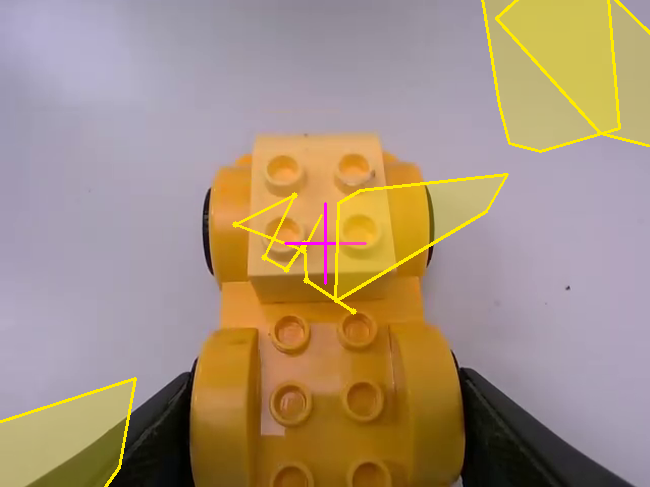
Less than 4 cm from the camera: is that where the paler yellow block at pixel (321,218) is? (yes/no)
No
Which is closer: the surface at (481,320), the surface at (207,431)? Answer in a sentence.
Weighing the surface at (481,320) against the surface at (207,431) for camera distance, the nearer is the surface at (207,431).
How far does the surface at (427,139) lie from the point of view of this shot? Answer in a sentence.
In this image, the depth of the surface at (427,139) is roughly 14.7 cm.
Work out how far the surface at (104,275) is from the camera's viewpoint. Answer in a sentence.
The z-distance from the camera to the surface at (104,275) is 13.0 cm.
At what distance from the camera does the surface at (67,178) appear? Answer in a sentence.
Along the camera's viewing axis, the surface at (67,178) is 14.9 cm out.
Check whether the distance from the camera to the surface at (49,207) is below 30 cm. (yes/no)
Yes
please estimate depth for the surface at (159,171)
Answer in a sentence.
The camera is separated from the surface at (159,171) by 14.7 cm.
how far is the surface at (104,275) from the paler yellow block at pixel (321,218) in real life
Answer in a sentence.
The direct distance between the paler yellow block at pixel (321,218) and the surface at (104,275) works out to 8.4 cm.
